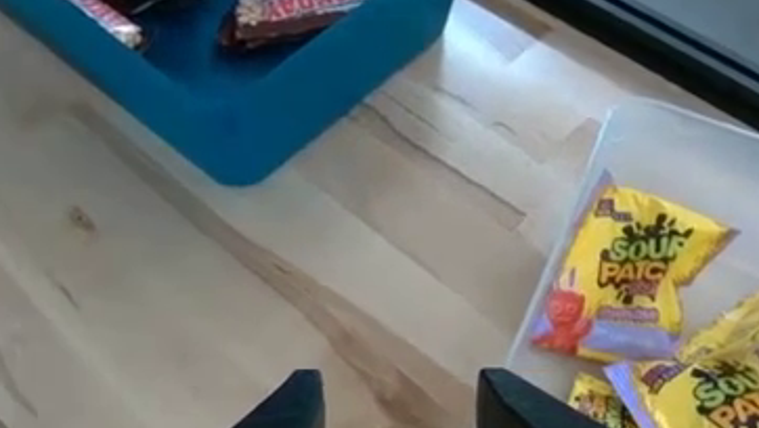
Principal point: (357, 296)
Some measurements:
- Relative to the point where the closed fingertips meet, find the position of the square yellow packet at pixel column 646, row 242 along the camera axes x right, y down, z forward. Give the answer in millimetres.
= (110, -38, 173)
